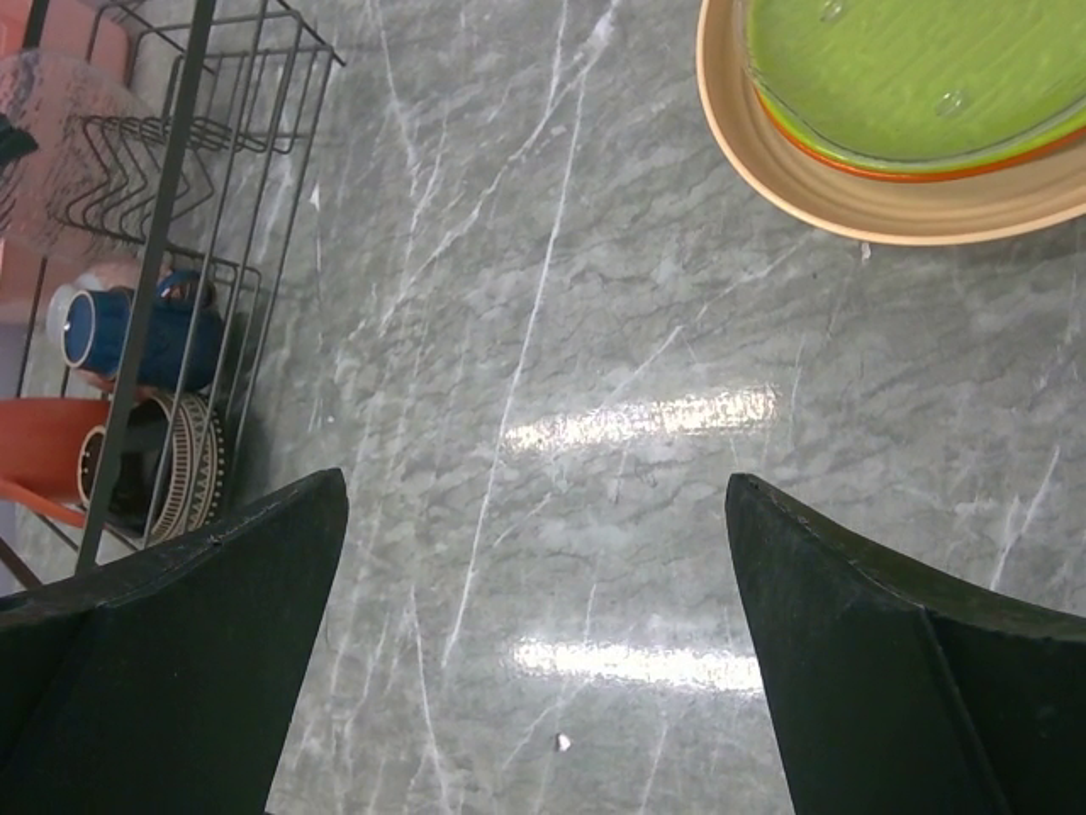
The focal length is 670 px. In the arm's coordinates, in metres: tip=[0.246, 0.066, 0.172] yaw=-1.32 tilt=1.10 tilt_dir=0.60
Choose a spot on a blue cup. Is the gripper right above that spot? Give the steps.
Blue cup: pixel (95, 323)
Where the gripper would land: (761, 486)
Gap right in the picture ≈ -0.373 m
Gap up in the picture ≈ 0.099 m
Picture right, in the arm's axes = (cos(yaw), sin(yaw)) = (cos(-1.32), sin(-1.32)) = (0.248, -0.969)
Picture up, in the arm's axes = (-sin(yaw), cos(yaw)) = (0.969, 0.248)
Move = gap right × picture right + gap up × picture up = -0.373 × (0.248, -0.969) + 0.099 × (0.969, 0.248) = (0.003, 0.386) m
New position = tip + move = (0.246, 0.066) + (0.003, 0.386) = (0.249, 0.452) m
Length of the move = √(0.003² + 0.386²) = 0.386 m
Lined up (within 0.02 m)? 0.386 ≥ 0.02, so no
